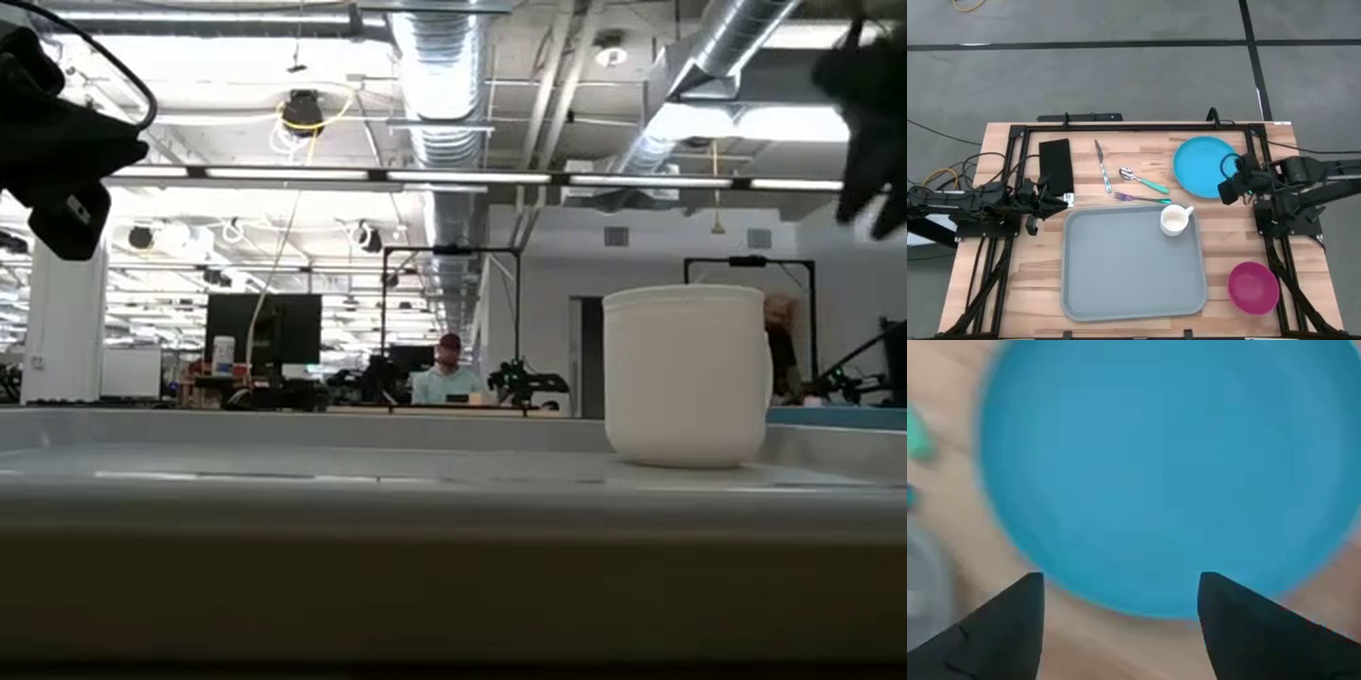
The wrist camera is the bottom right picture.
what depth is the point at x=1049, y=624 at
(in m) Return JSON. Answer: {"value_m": 0.280}
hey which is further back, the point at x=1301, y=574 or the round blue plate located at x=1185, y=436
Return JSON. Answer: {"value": "round blue plate located at x=1185, y=436"}
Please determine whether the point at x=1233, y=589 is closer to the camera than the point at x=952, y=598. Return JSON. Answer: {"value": true}
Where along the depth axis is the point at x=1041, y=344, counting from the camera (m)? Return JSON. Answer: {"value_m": 0.304}
